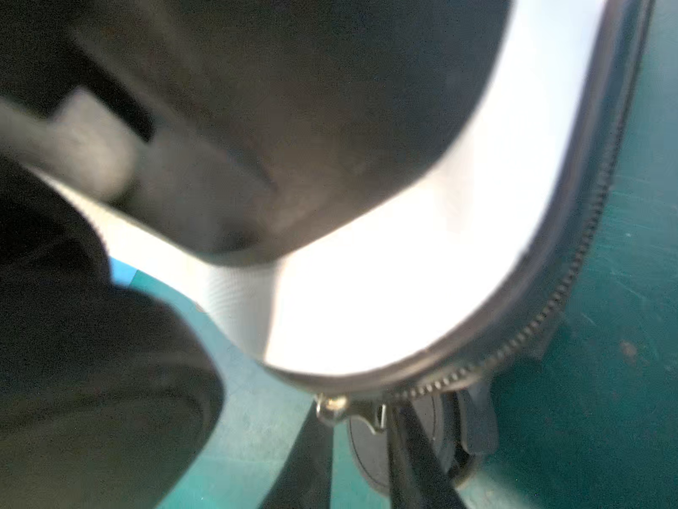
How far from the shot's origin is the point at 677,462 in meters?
0.106

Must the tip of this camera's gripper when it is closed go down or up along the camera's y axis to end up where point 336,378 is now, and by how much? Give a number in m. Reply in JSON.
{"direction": "up", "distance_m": 0.028}

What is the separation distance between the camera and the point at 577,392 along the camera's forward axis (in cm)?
13.0

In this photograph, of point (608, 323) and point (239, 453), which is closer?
point (608, 323)

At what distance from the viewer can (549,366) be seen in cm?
13.9

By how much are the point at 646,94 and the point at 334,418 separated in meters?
0.235

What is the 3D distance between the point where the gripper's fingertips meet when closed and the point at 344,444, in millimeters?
113

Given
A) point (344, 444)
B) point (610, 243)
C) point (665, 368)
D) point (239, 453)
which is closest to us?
point (665, 368)

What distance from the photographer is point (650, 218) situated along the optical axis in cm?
13.5

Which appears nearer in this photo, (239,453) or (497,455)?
(497,455)

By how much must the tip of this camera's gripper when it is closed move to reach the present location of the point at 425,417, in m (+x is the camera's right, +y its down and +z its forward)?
(0.033, 0.017, 0.024)

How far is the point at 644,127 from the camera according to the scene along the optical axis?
149mm

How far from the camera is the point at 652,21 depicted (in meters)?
0.165

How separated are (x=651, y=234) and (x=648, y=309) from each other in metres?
0.036

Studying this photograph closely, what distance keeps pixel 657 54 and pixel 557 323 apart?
0.167 m

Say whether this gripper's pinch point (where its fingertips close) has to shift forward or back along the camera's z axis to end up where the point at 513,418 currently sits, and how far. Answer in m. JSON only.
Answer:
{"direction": "forward", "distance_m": 0.045}

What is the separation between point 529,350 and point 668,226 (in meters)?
0.086

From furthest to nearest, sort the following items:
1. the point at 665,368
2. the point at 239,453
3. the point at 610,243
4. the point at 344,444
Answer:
the point at 239,453 → the point at 344,444 → the point at 610,243 → the point at 665,368

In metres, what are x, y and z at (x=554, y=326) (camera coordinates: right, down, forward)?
(0.111, 0.035, 0.143)

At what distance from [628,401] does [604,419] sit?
0.040ft

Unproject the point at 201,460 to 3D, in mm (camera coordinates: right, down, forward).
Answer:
(-119, 167, 262)

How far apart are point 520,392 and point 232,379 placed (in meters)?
0.236

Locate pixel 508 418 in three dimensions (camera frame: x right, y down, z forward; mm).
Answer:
(85, 76, 142)

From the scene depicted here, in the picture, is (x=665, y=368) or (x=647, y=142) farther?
(x=647, y=142)

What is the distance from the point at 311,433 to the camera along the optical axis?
73 mm

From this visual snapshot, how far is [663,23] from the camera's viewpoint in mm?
161

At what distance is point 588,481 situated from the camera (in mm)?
119
